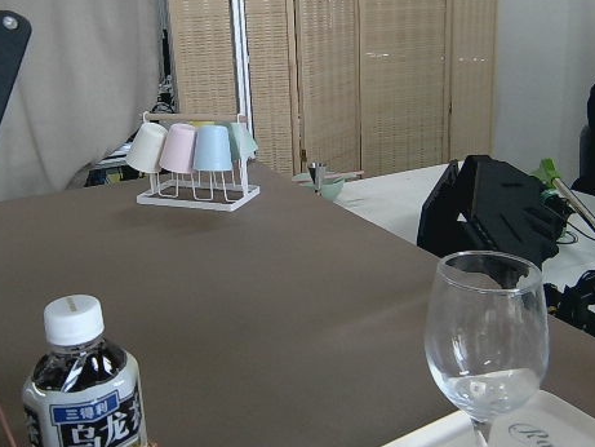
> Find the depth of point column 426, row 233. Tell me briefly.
The camera sees point column 426, row 233 at a depth of 0.962 meters.
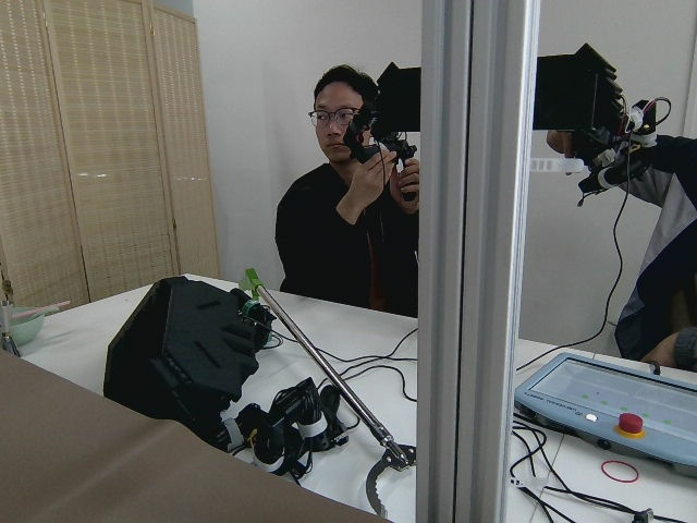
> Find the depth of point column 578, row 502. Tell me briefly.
The camera sees point column 578, row 502 at a depth of 0.600 meters.
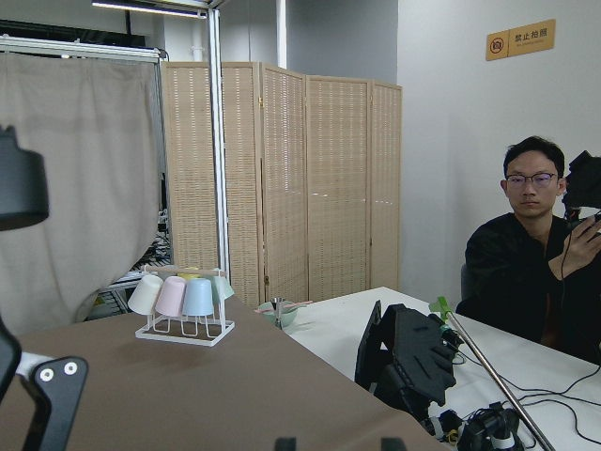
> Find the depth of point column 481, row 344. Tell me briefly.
The camera sees point column 481, row 344 at a depth of 1.283 meters.
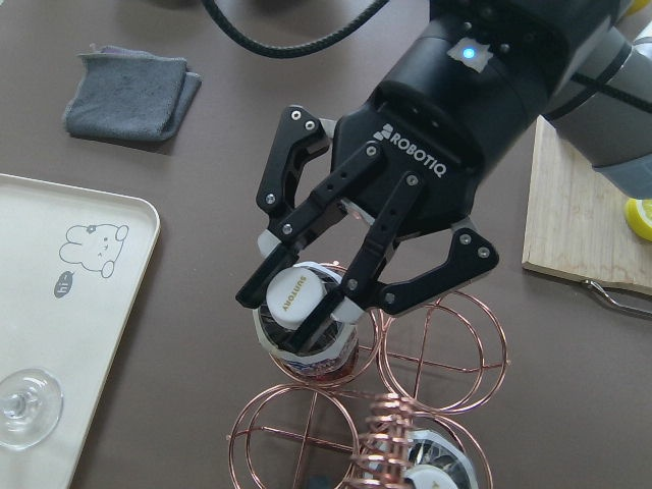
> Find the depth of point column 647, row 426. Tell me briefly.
The camera sees point column 647, row 426 at a depth of 0.432 meters.
